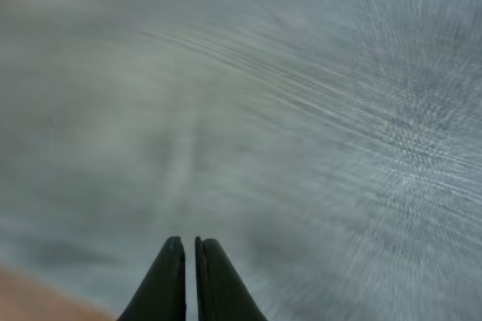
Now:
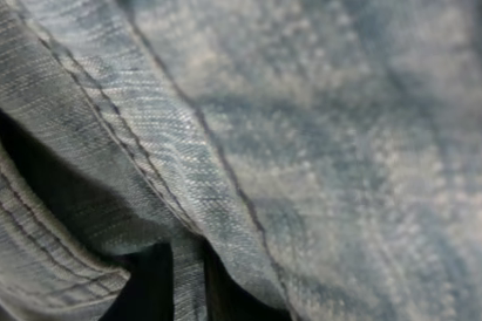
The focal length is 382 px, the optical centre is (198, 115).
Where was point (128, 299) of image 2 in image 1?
on the gripper
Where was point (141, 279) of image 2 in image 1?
on the gripper
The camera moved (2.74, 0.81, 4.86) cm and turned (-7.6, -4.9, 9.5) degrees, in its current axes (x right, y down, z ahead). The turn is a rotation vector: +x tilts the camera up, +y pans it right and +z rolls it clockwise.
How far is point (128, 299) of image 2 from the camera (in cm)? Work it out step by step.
Match in image 1: it moves with the camera, so can't triangulate
Depth ≈ 6.2 cm
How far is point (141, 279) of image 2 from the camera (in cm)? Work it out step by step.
Match in image 1: it moves with the camera, so can't triangulate
Depth ≈ 6.9 cm
